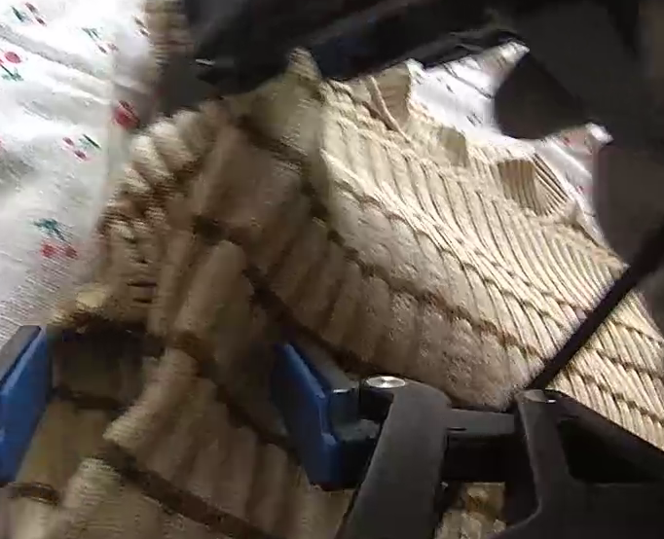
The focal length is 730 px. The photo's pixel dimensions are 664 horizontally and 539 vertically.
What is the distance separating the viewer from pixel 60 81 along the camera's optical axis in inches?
8.70

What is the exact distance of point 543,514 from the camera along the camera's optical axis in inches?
2.88

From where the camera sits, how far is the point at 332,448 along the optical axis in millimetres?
101

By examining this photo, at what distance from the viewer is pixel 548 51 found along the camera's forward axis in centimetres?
12.8

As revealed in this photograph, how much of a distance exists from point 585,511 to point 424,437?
0.026m

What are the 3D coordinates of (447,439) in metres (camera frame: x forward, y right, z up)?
(0.096, 0.016, -0.023)

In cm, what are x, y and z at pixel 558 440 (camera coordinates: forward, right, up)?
(9.1, 3.0, -2.3)

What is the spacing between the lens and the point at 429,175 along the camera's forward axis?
32.3 cm

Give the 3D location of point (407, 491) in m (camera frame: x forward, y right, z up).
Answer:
(0.079, 0.009, -0.025)

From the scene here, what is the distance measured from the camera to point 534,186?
15.50 inches

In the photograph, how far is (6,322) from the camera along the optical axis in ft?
0.525

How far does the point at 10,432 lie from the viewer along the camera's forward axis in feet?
0.313

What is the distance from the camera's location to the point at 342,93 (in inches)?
12.54

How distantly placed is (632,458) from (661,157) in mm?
56
